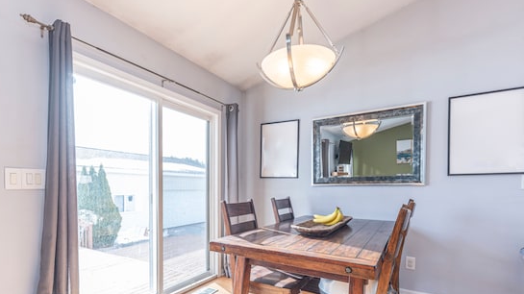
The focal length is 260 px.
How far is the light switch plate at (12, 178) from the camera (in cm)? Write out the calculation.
Endpoints: (12, 167), (12, 190)
True size ≈ 12.8 cm
Size in pixels = 190 − 167 = 23 px
Distance = focal length × true size / size in pixels = 260 × 12.8 / 23 = 144.7 cm
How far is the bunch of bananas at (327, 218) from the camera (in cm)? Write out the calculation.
Endpoints: (313, 222), (342, 212)
True size ≈ 23.9 cm
Size in pixels = √((342 − 313)² + (222 − 212)²) = 31 px
Distance = focal length × true size / size in pixels = 260 × 23.9 / 31 = 200.5 cm
